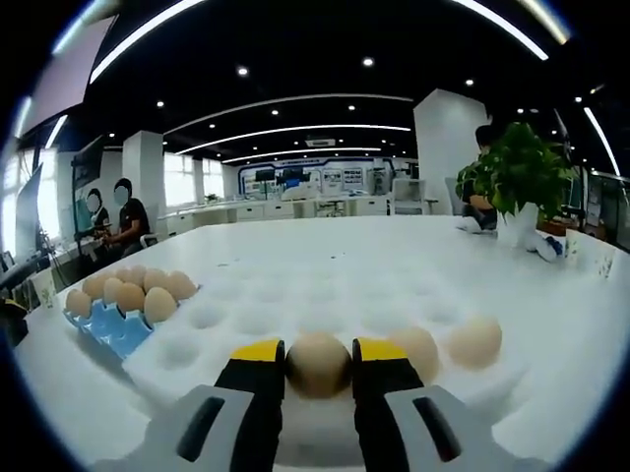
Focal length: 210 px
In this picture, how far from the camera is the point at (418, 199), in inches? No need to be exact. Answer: Its depth is about 102 in.
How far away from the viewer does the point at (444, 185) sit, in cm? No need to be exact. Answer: It's 271 cm away.
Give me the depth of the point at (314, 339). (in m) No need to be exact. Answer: I'd say 0.10 m.
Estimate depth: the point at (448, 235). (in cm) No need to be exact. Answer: Estimated at 54 cm.
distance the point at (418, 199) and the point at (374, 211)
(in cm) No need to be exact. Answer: roughly 71 cm
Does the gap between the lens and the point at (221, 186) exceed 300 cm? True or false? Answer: True
